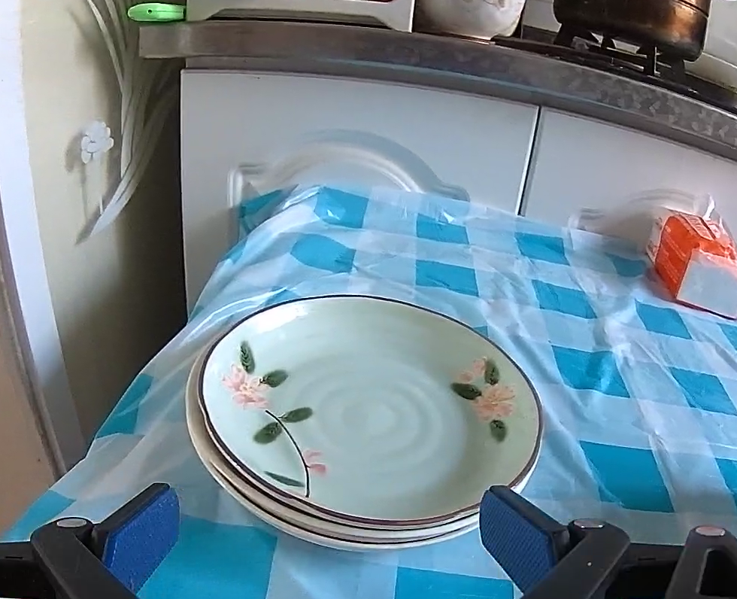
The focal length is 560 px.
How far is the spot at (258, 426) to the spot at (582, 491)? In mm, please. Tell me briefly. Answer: The straight-line distance between the spot at (258, 426) and the spot at (582, 491) is 188 millimetres.
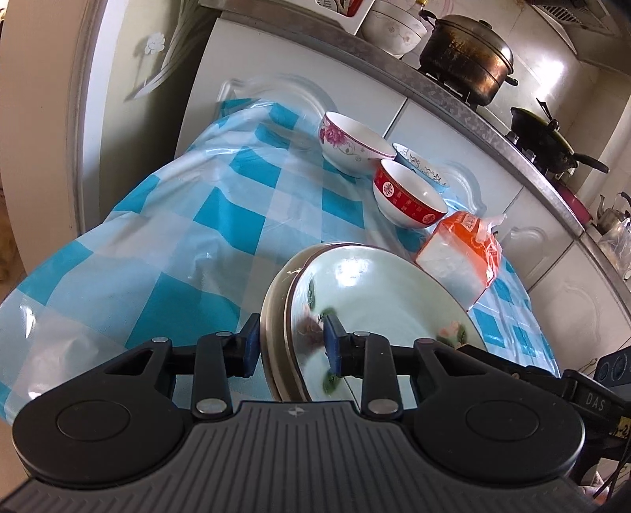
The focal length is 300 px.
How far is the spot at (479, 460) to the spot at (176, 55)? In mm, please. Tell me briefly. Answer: The straight-line distance between the spot at (479, 460) and the spot at (176, 55) is 669 millimetres.
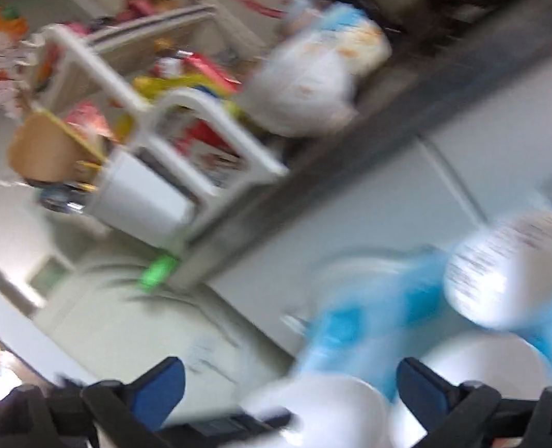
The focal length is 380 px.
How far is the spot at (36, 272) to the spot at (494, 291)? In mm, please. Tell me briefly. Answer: The straight-line distance between the spot at (36, 272) and the spot at (494, 291) is 574 millimetres.
